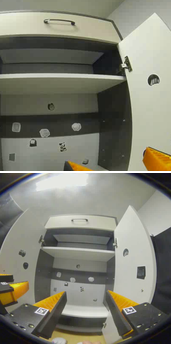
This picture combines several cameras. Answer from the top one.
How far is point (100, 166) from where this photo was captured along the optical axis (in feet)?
1.948

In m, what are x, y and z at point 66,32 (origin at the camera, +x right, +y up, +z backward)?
(-0.050, 0.215, -0.459)

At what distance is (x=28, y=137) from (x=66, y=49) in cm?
46.6

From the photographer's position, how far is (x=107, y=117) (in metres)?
0.613

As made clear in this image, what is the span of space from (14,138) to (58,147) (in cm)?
21.2

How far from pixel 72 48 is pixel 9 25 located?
0.872ft

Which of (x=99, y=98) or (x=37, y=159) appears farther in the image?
(x=99, y=98)

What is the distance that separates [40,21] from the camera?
1.450ft

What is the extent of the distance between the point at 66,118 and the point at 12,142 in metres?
0.282

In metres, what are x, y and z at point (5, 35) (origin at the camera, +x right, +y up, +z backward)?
(-0.243, 0.200, -0.370)

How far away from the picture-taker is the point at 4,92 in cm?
48.9

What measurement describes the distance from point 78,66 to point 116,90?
10.83 inches

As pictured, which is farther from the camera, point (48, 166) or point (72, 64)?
point (72, 64)

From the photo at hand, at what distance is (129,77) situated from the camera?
1.579 ft

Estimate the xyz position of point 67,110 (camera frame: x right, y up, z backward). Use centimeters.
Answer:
(-8.3, -12.9, -62.3)

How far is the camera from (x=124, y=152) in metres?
0.459

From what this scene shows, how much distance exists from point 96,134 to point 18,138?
1.267 feet

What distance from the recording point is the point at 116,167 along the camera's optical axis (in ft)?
1.585

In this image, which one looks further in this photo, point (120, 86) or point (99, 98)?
point (99, 98)

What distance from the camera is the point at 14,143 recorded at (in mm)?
488

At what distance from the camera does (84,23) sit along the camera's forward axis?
1.698 feet
